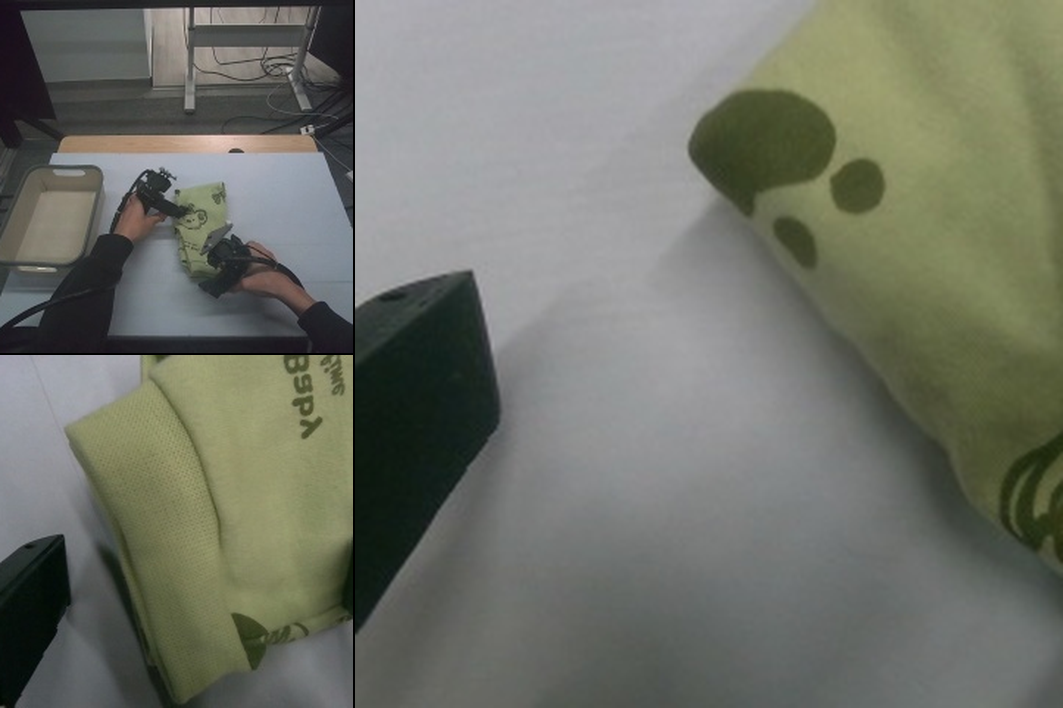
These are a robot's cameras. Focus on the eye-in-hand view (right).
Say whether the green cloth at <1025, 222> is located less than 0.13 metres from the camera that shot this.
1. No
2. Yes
2.
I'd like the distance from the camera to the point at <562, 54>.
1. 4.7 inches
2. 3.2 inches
1.
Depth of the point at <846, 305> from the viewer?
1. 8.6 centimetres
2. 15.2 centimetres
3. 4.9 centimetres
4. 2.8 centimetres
1.
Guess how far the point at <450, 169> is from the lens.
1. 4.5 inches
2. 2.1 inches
1.
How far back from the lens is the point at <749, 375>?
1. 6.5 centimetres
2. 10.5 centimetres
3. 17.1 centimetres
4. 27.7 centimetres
2.
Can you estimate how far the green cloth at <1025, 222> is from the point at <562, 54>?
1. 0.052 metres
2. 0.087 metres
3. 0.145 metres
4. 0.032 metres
2.
